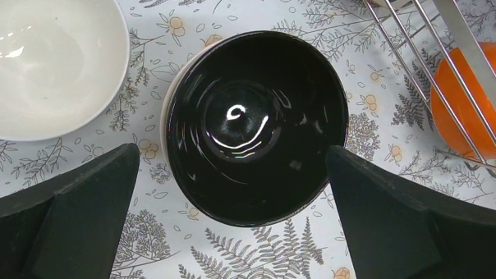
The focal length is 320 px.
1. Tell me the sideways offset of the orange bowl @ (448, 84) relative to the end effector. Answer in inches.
8 in to the right
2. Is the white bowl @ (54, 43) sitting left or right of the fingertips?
left
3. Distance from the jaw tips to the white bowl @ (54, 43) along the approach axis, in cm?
about 11 cm
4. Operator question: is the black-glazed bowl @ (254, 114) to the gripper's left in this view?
no
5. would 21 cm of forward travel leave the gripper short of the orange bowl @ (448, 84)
no
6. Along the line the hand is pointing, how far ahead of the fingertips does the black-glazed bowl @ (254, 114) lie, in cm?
about 6 cm
